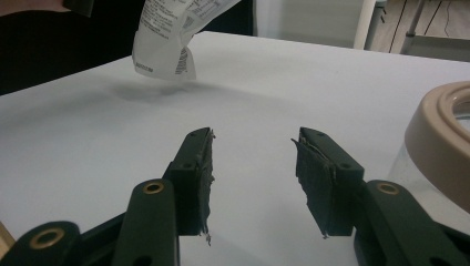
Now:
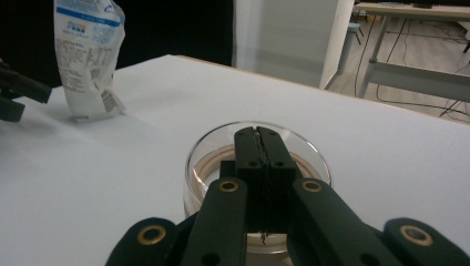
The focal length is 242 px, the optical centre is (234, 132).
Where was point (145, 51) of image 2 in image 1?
hidden
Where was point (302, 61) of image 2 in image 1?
[329, 40]
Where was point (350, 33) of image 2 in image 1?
[378, 9]
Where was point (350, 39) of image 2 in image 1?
[377, 15]
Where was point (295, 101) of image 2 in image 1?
[374, 66]
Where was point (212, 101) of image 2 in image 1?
[277, 70]
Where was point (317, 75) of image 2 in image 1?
hidden
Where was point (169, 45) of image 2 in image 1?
hidden
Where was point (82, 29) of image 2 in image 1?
out of view
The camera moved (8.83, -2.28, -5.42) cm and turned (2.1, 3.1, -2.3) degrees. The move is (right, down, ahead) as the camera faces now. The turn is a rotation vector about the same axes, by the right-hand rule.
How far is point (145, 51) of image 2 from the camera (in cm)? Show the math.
Same point in image 1: hidden, so can't triangulate
Depth by eye ~ 133.3 cm
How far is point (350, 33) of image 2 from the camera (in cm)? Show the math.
Same point in image 1: (378, 9)
Lens distortion: small
Without the rotation = (378, 9) rotated by (-2.1, -3.1, 2.3) degrees = (363, 29)
Disparity in x = 363 - 350 = 13 px
Pixels from centre = 363 - 234 = 129 px
Depth = (focal length * move right - pixels from centre * move ahead) / disparity = (242 * 8.83 - 129 * (-5.42)) / 13 = (2136.86 - (-699.18)) / 13 = 2836.04 / 13 = 218.2 cm
